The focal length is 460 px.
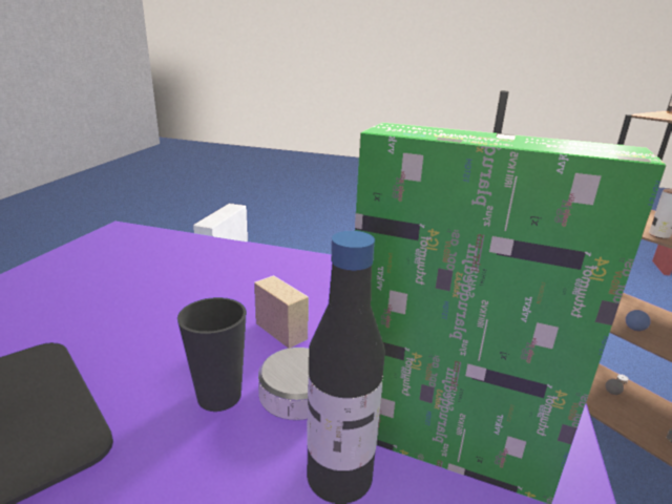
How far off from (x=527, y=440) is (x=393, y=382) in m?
0.118

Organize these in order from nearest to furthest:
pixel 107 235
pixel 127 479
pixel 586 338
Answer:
1. pixel 586 338
2. pixel 127 479
3. pixel 107 235

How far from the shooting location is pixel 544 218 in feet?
1.008

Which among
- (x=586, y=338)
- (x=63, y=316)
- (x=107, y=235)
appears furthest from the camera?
(x=107, y=235)

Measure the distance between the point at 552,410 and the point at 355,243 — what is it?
209mm

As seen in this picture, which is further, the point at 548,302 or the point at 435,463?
the point at 435,463

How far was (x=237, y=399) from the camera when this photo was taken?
488 millimetres

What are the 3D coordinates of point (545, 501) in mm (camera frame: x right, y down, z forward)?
(180, 215, 392)

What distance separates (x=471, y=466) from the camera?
40.8cm

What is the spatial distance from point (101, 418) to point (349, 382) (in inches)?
10.90

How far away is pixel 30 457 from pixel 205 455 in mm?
151

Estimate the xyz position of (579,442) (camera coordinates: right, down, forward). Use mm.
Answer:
(244, 191, 457)

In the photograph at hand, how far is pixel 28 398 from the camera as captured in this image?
1.544ft

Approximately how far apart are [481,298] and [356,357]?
0.105 m

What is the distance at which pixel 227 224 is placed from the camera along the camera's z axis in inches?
91.49

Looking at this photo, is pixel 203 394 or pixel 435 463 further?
pixel 203 394

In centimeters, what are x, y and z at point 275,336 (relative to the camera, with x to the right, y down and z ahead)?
(-7.9, 11.0, 59.6)

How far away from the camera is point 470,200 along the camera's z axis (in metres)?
0.321

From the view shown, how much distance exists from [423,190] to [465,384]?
0.168m

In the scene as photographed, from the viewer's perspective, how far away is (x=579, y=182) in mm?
291

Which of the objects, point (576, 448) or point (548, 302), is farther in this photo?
point (576, 448)

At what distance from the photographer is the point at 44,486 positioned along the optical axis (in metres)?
0.385

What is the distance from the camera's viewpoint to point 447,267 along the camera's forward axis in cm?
34.6
